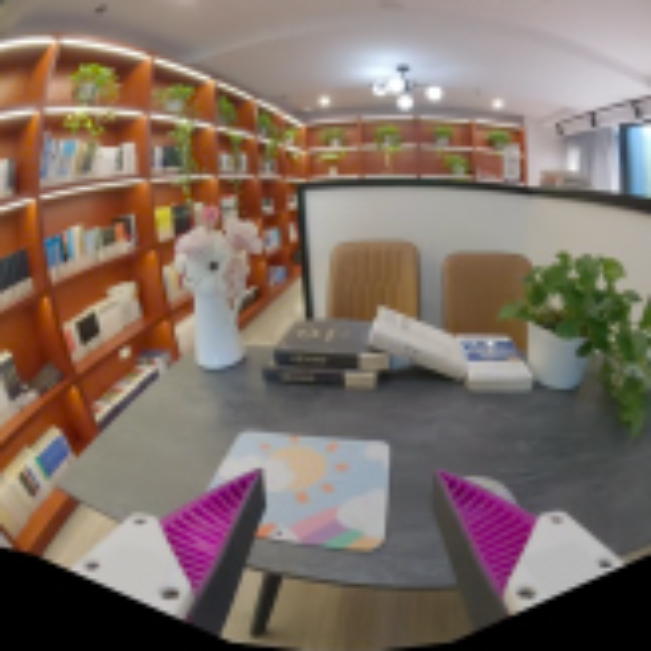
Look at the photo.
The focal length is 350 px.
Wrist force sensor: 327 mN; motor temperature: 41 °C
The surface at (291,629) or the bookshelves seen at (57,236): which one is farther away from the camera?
bookshelves seen at (57,236)
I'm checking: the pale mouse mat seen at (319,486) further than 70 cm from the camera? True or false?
False.
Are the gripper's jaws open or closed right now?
The gripper is open, with a wide gap between its two jaws.
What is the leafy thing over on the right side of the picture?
It is a green trailing plant in a white pot.
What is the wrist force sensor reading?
The wrist force sensor reads 327 mN.
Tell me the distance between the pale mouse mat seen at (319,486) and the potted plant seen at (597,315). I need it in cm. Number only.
52
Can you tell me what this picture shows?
A gripper with purple ribbed fingers reaches over a dark grey table holding books, a white vase of pink flowers, a potted plant and a colourful mat, with chairs, a partition and book-filled wooden shelves behind.
